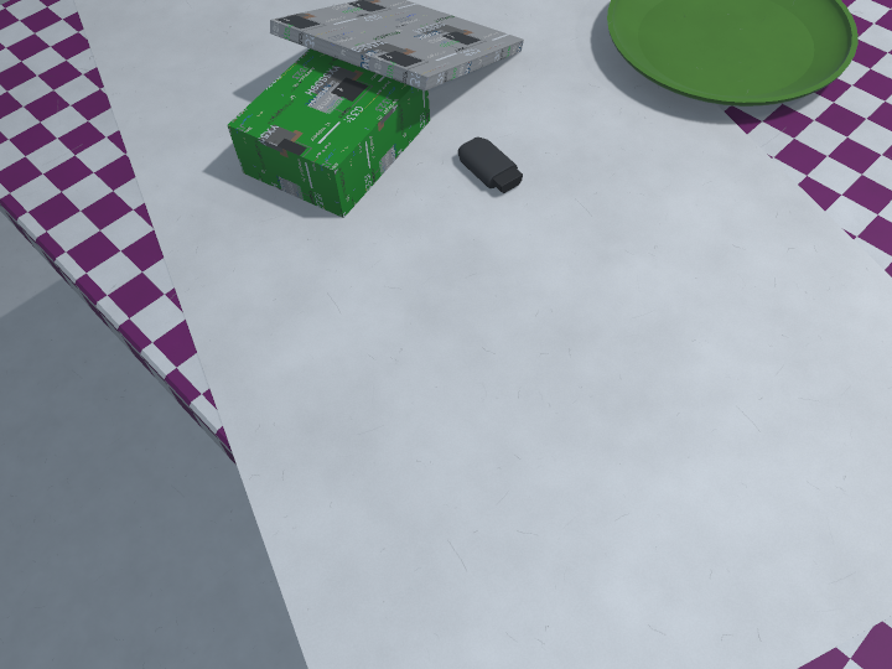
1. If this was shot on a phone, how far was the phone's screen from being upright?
55 degrees
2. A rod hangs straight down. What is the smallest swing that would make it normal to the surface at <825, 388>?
0 degrees
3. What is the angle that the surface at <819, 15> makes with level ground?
29 degrees
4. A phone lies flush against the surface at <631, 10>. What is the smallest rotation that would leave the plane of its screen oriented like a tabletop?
27 degrees
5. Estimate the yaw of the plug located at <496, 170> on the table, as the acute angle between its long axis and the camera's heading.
33 degrees
